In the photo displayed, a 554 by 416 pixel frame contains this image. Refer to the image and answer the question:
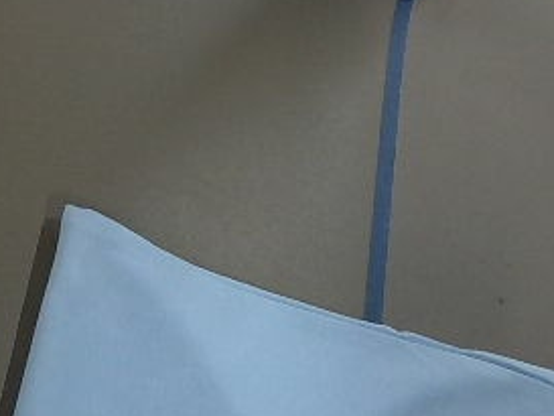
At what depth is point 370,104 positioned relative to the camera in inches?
19.48

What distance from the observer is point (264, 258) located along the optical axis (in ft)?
1.416

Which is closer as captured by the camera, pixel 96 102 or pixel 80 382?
pixel 80 382

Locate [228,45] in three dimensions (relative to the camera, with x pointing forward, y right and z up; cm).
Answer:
(46.1, -2.4, 7.9)

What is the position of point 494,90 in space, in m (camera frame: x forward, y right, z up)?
(0.545, 0.119, 0.066)

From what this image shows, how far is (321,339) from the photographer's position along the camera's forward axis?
432mm

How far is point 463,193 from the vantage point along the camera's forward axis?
507 millimetres

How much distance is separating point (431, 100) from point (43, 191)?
22.7 cm

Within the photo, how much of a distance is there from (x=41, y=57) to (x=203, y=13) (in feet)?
0.300

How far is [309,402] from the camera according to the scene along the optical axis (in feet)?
1.369

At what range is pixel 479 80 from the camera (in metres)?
0.542

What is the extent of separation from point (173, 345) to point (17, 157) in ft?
0.336

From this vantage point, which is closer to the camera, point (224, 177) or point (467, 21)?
point (224, 177)

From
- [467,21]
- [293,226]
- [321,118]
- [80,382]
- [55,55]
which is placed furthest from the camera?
[467,21]

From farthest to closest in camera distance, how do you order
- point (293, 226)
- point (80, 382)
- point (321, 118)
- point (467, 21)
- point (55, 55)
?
point (467, 21) > point (321, 118) > point (293, 226) > point (55, 55) > point (80, 382)

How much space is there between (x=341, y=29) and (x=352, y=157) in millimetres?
73

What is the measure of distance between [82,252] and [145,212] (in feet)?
0.122

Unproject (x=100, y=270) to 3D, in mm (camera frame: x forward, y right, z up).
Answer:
(386, -73, -26)

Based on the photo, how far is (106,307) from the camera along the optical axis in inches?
15.04

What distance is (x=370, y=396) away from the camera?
0.435 metres

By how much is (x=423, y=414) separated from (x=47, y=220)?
19.3cm

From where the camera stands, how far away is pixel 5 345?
358mm

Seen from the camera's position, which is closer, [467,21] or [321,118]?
[321,118]
